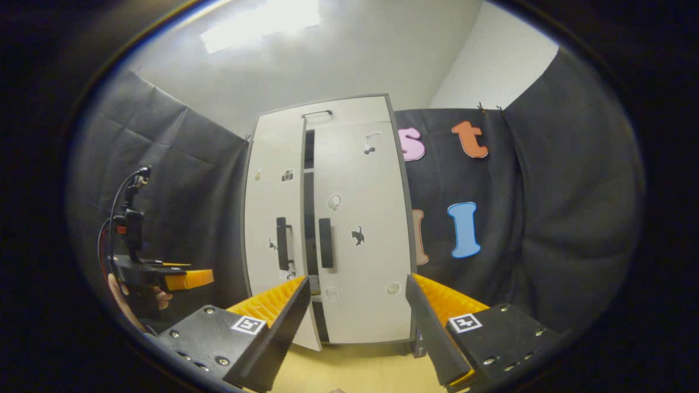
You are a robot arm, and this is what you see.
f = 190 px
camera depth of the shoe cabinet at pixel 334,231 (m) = 0.488
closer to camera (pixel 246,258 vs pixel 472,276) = pixel 246,258
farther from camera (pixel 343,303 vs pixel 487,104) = pixel 487,104
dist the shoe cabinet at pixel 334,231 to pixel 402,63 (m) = 2.122
